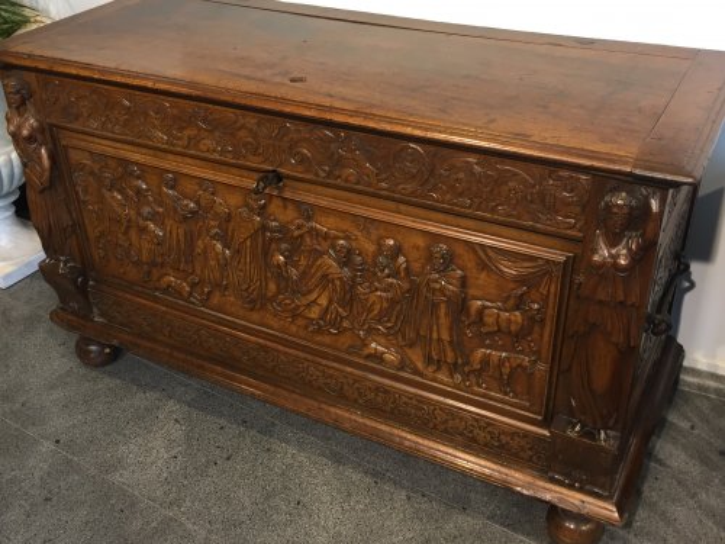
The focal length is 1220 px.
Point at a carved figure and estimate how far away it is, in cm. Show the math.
Pixel: (611, 312)
Endpoints: (590, 431), (628, 193)
Size in pixels = √((628 - 590)² + (431 - 193)²) = 241 px
True size ≈ 48.2 cm
Distance from the camera = focal length × true size / size in pixels = 1220 × 48.2 / 241 = 244.0 cm
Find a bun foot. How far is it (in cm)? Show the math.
Pixel: (94, 351)
Endpoints: (76, 347), (116, 357)
Size in pixels = √((116 - 76)² + (357 - 347)²) = 41 px
True size ≈ 11.5 cm
Distance from the camera = focal length × true size / size in pixels = 1220 × 11.5 / 41 = 342.2 cm
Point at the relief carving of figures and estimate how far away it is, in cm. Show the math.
Pixel: (325, 274)
Endpoints: (81, 200), (543, 340)
Size in pixels = √((543 - 81)² + (340 - 200)²) = 483 px
True size ≈ 109.3 cm
Distance from the camera = focal length × true size / size in pixels = 1220 × 109.3 / 483 = 276.1 cm
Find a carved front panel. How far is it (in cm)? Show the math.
Pixel: (332, 155)
Endpoints: (45, 99), (585, 208)
Size in pixels = √((585 - 45)² + (208 - 99)²) = 551 px
True size ≈ 115.8 cm
Distance from the camera = focal length × true size / size in pixels = 1220 × 115.8 / 551 = 256.4 cm
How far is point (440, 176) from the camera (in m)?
2.484
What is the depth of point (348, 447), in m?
3.096
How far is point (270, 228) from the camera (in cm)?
278.3
